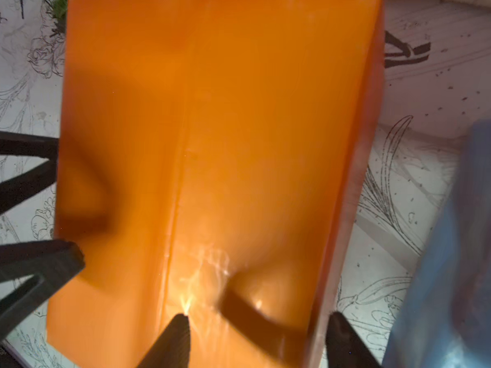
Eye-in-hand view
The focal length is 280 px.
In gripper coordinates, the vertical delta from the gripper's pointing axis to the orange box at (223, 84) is 7.0 cm up.
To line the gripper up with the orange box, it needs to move 1.2 cm to the left.
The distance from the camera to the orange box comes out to 9.7 cm.
